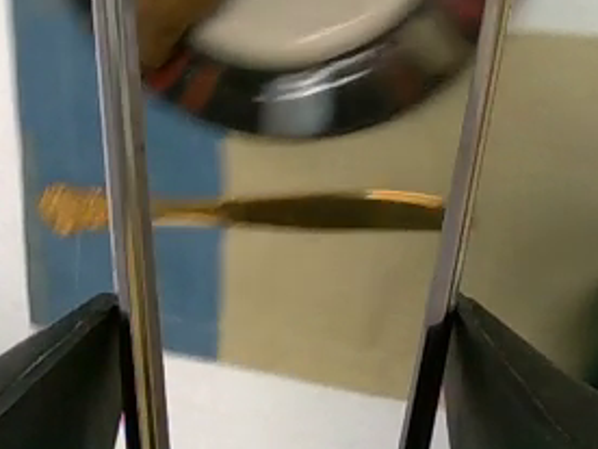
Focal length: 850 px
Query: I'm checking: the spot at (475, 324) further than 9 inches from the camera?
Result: no
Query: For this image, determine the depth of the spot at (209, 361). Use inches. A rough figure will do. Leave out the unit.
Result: 18
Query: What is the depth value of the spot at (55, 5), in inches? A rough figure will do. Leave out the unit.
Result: 16
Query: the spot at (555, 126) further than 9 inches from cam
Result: yes
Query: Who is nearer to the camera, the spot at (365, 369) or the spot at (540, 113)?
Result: spot at (540, 113)
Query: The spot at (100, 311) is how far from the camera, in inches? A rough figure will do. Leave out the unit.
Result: 5
